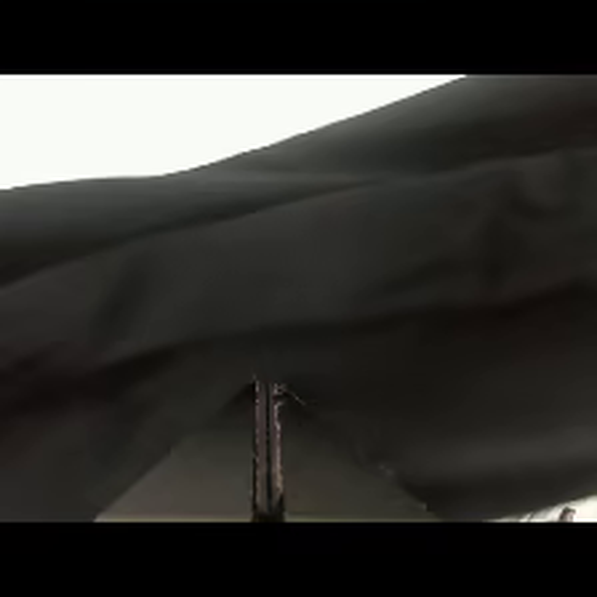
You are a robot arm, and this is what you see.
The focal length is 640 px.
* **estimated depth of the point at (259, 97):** 31.4 cm
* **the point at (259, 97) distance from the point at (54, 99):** 10.5 cm
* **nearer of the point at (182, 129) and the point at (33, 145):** The point at (33, 145)
